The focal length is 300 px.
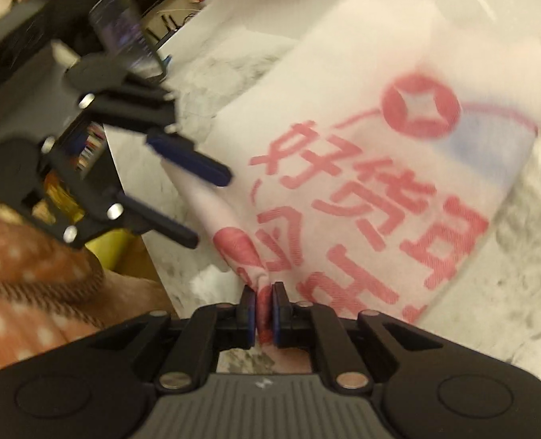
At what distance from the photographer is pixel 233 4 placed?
0.39 metres

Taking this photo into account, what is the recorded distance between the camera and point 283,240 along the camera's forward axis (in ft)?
0.61

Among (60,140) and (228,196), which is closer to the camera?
(60,140)

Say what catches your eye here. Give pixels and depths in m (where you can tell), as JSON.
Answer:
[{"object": "bag", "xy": [381, 152], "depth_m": 0.180}, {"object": "phone", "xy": [117, 29]}]

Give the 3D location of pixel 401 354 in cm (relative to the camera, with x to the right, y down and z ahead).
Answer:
(3.2, 3.3, 6.2)

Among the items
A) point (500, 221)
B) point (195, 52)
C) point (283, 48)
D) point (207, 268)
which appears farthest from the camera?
point (195, 52)

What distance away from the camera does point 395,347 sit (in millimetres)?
66

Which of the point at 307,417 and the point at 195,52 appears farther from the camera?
the point at 195,52

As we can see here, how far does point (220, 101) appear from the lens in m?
0.28

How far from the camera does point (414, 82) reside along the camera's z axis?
0.19 meters

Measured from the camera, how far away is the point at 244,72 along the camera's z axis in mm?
285

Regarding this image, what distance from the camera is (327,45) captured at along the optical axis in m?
0.25

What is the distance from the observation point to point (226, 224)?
182mm

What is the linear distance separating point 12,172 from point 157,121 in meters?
0.11

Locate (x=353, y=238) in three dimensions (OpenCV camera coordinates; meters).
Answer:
(0.047, 0.010, 0.167)

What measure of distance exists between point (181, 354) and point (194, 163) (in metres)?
0.15

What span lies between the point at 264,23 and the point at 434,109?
0.831 feet

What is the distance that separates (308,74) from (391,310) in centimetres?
20.3
